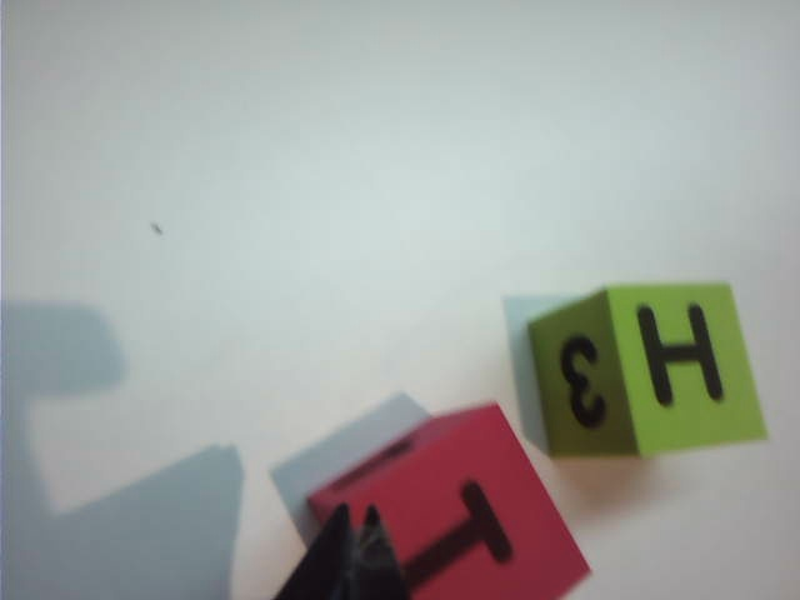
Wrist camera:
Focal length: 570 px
If the camera were centred on the green block at [643, 365] and should pan to centre the red block at [476, 528], which pan direction would be an error, right or left?
Answer:
Right.
If the red block at [476, 528] tows the green block at [643, 365] behind it, which way is the pair heading in the image, right or left?
Answer:
Left.
Printing this photo line by line beginning at the top, would the red block at [476, 528] start printing later than the green block at [643, 365]?
Answer:
Yes.
